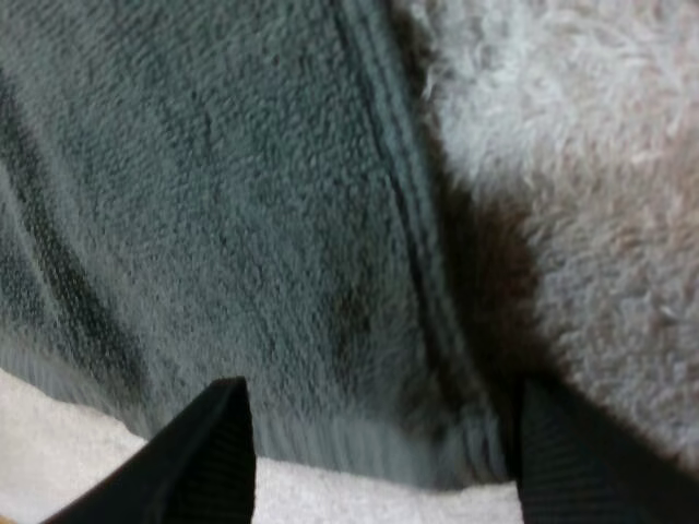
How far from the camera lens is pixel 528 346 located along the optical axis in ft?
0.40

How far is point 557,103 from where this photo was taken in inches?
3.97

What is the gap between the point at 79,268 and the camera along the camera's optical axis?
0.624ft

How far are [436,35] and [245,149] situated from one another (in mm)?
44

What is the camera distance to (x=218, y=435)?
0.302ft

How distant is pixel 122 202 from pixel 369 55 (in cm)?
8.2

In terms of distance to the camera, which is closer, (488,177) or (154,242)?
(488,177)

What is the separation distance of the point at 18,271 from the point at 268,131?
0.387 ft

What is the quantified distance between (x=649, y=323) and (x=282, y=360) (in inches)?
3.00

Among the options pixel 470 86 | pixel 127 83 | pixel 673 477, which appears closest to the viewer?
pixel 673 477

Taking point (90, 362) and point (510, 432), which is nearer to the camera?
point (510, 432)

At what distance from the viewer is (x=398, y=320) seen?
123mm

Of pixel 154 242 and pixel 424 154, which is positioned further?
pixel 154 242

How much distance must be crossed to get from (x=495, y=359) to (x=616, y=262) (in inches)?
1.04

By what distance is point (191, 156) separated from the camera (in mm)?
141

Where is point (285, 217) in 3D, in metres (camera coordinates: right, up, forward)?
(-0.014, 0.011, 0.130)

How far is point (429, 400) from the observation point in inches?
4.97

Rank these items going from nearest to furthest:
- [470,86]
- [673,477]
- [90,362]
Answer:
[673,477] → [470,86] → [90,362]

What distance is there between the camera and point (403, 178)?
4.79 inches

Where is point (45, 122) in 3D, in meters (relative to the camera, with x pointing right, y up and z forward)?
(-0.079, 0.038, 0.171)

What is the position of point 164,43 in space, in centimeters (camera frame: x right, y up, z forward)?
(-3.8, 4.5, 13.1)

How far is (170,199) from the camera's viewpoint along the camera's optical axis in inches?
5.95
